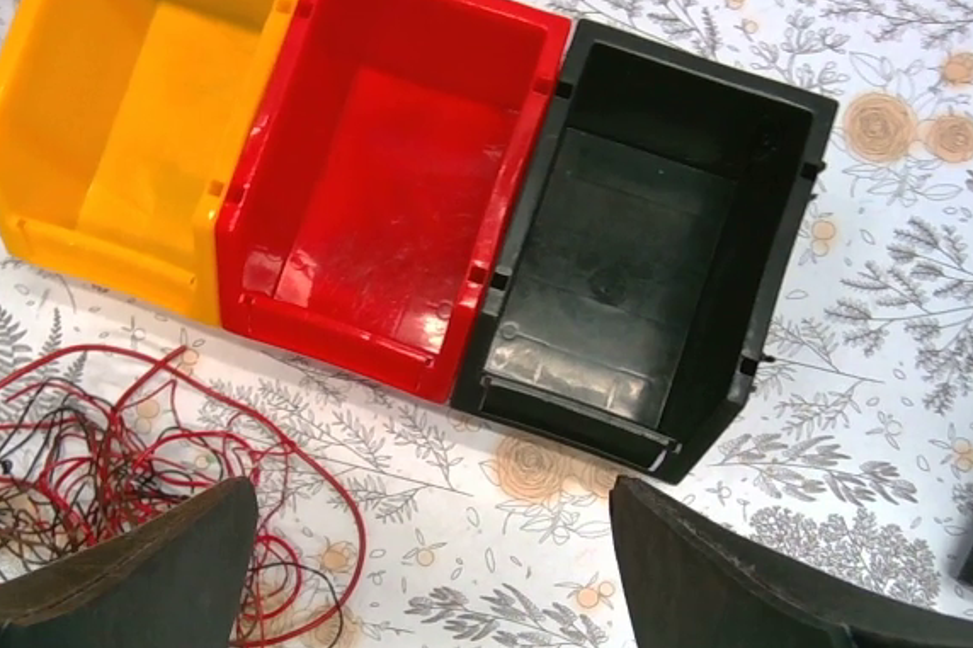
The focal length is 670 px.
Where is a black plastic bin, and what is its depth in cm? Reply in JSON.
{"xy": [625, 322], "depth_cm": 36.0}
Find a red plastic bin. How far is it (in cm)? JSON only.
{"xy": [375, 187], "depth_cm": 36.8}
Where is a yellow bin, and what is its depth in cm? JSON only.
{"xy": [118, 106], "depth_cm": 37.1}
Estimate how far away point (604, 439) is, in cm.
32.4
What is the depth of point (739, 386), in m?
0.281
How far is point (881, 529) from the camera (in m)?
0.353
